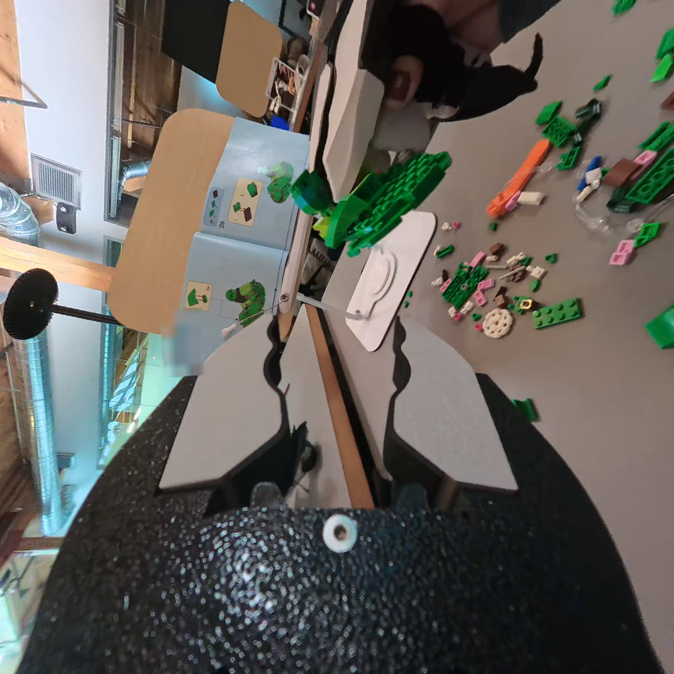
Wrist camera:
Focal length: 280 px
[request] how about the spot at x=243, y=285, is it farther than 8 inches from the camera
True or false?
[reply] True.
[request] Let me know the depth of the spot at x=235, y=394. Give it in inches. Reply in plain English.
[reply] Approximately 3.2 inches.
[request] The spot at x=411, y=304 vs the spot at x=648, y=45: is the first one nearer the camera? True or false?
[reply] False.
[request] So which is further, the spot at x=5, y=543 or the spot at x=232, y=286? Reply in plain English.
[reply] Looks like the spot at x=5, y=543.
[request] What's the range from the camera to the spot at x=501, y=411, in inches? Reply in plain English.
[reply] I'd say 3.1 inches.
